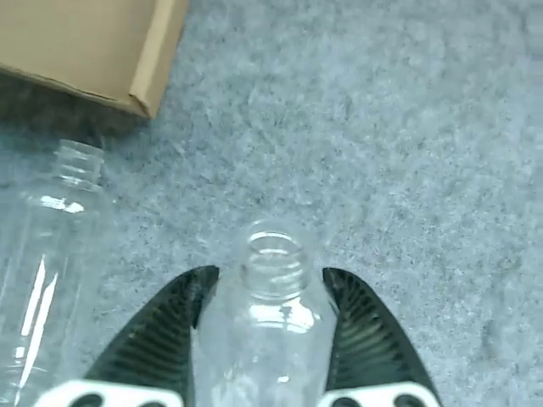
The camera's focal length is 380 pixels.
### How far does the spot at pixel (139, 246) lie from the point of view of this shot? In centimetres, please. Answer in JSON.
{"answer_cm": 19}

### Tell me if the spot at pixel (411, 299) is beyond 10 centimeters from the camera. Answer in JSON.
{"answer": true}

### The spot at pixel (215, 231) and the spot at pixel (355, 319): which one is nearer to the camera? Answer in JSON.
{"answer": "spot at pixel (355, 319)"}

### How far away does the spot at pixel (394, 196) sit from the point where this was shot? In centimetres, please. Answer in JSON.
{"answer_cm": 21}

### Is it more than 30 centimeters from the camera to the spot at pixel (399, 220)? Answer in JSON.
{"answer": false}

### what is distance of the spot at pixel (165, 214) to the camera
In centimetres, please. Answer in JSON.
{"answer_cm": 19}

